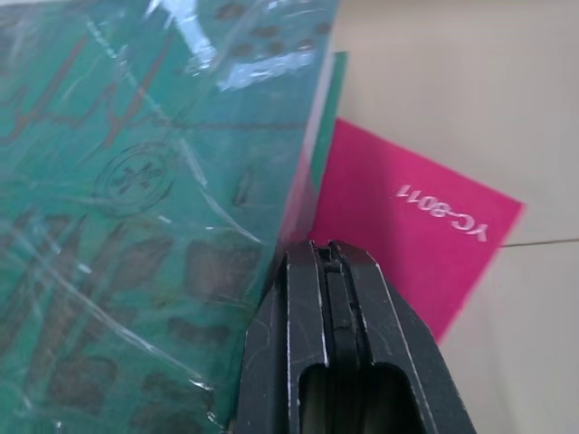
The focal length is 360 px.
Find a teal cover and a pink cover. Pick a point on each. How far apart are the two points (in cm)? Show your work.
Teal cover: pixel (137, 207), depth ≈ 11.0 cm
Pink cover: pixel (412, 222), depth ≈ 11.0 cm
Offset in the image plane ≈ 8.5 cm
Depth offset = 11.0 - 11.0 = 0.0 cm
Straight-line distance = √(offset in the image plane² + depth offset²) = √(8.5² + 0.0²) = 8.5 cm
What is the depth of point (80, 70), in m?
0.145
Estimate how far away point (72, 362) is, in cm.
9.1
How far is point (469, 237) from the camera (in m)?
0.104
